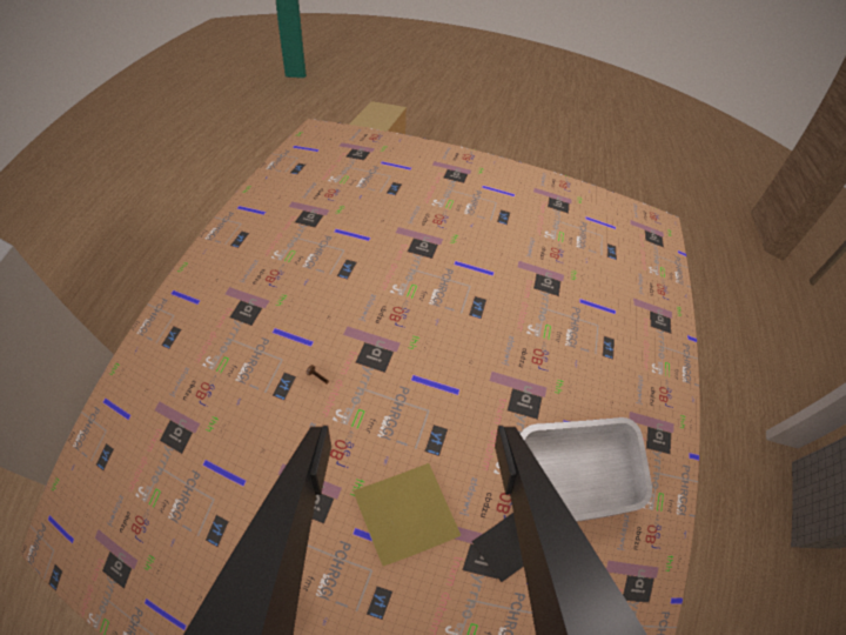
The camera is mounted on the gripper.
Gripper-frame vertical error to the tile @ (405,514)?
In the gripper's own frame, the tile @ (405,514)'s up/down displacement from the approach line is 25.5 cm down.
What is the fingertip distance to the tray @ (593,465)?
Measured from the fingertips, the tray is 37.8 cm away.
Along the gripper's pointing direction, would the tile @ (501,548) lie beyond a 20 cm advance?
No
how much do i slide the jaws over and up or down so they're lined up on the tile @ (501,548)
To point right at the tile @ (501,548), I need to shift 9.2 cm to the right and 28.1 cm down.
